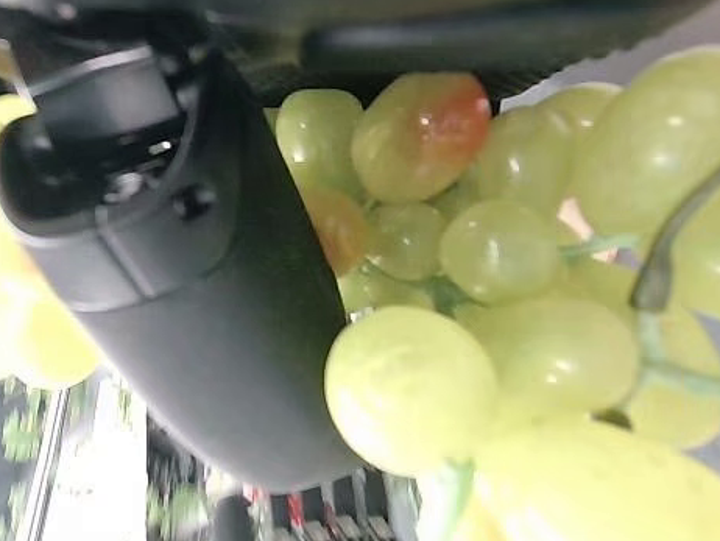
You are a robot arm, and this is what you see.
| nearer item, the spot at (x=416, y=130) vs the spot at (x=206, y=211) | The spot at (x=206, y=211). |
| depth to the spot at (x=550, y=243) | 8.2 centimeters. |
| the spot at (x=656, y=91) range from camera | 7.2 centimeters. |
